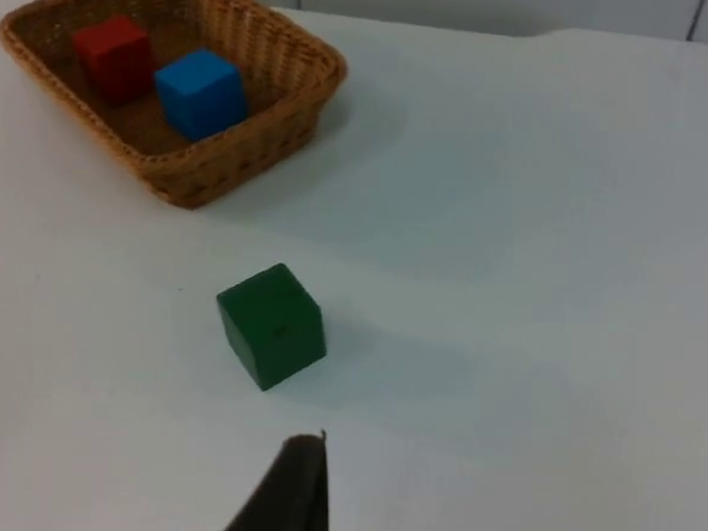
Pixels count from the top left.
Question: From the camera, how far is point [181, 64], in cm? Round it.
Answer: The depth is 60 centimeters.

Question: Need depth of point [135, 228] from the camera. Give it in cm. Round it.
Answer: Maybe 56 centimeters.

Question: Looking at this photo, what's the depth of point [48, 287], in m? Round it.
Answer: 0.53 meters from the camera.

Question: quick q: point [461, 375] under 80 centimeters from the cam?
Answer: yep

